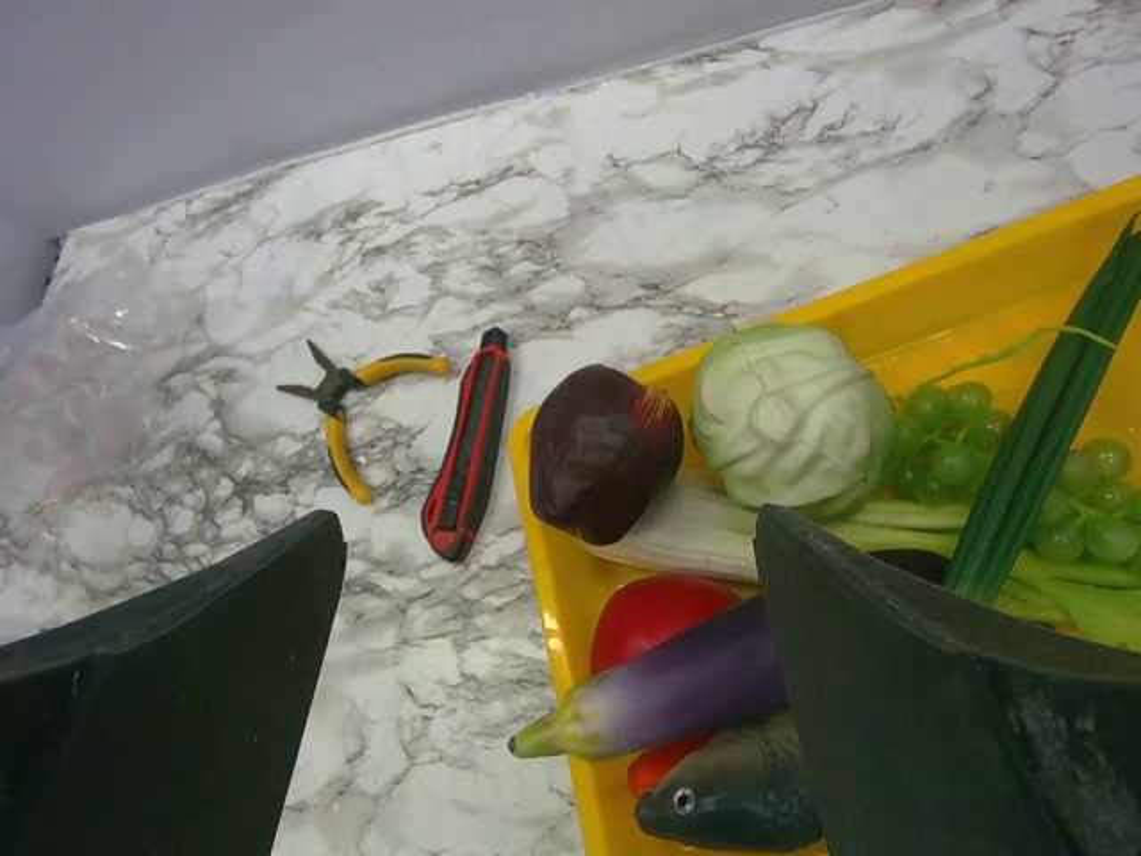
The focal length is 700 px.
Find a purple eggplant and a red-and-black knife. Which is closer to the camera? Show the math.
Purple eggplant: pixel (710, 678), depth ≈ 26.9 cm
Red-and-black knife: pixel (453, 509), depth ≈ 44.1 cm
Depths: 26.9 < 44.1
Answer: purple eggplant
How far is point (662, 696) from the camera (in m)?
0.269
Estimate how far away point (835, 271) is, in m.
0.425
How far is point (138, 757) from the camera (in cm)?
7.9
